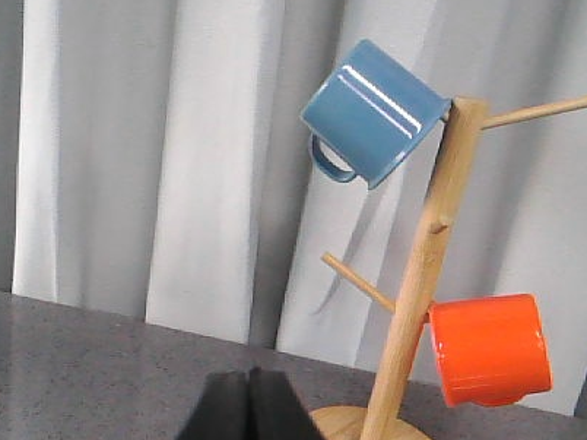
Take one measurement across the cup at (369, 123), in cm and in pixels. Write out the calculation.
Physical size ≈ 6.6 cm
Endpoints: (321, 85), (407, 153)
Apparent size = √((407 − 321)² + (153 − 85)²) = 110 px
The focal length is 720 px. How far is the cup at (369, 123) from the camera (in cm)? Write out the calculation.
Depth = focal length × physical size / apparent size = 720 × 6.6 / 110 = 43.2 cm
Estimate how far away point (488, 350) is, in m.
0.471
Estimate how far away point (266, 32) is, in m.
0.560
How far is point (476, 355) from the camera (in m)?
0.471
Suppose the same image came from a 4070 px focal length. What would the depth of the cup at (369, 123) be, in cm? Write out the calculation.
Depth = focal length × physical size / apparent size = 4070 × 6.6 / 110 = 244.2 cm
